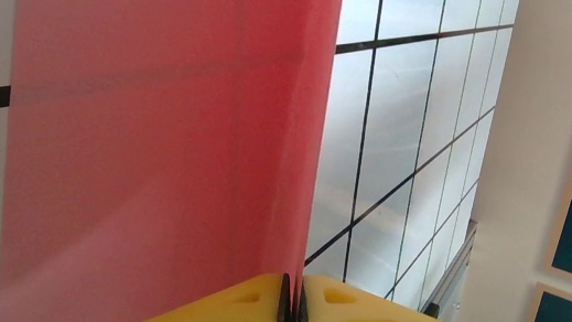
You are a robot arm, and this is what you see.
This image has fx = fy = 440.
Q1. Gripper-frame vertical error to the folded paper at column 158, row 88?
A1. Up: 3.3 cm

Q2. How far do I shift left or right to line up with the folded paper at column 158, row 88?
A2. Left: 3.5 cm

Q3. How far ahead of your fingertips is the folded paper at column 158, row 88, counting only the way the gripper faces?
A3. 3.6 cm

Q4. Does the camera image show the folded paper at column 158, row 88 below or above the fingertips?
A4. Above

